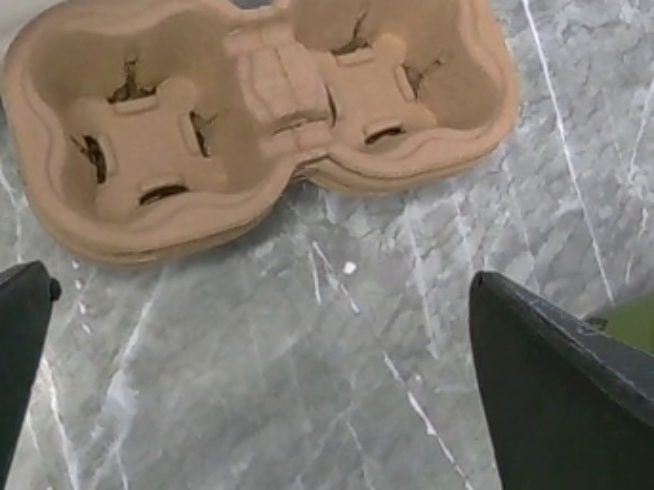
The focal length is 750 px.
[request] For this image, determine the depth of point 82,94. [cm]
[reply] 31.0 cm.
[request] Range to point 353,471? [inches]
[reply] 13.6 in.
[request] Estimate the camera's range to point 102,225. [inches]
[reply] 10.6 in.
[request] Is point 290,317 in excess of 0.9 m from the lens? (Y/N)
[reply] N.
